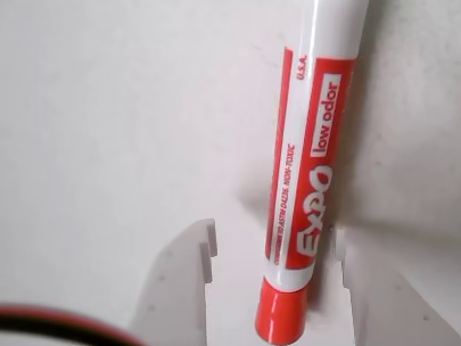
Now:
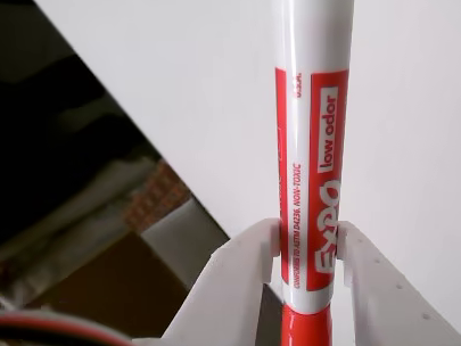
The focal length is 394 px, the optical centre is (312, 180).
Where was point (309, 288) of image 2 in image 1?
moved
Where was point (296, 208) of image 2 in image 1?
moved
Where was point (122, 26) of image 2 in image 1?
out of view
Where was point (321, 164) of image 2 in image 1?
moved
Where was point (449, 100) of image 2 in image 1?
hidden
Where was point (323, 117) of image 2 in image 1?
moved
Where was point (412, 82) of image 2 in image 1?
[229, 305]
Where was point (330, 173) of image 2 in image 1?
moved
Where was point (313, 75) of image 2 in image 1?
moved
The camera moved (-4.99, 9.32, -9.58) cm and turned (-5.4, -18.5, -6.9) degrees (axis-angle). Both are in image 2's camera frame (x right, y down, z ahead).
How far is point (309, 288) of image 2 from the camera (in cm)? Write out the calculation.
Same point in image 1: it moved, so can't triangulate
Depth by eye ≈ 14.6 cm
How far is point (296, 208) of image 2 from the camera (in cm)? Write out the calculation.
Same point in image 1: it moved, so can't triangulate
Depth by eye ≈ 13.1 cm
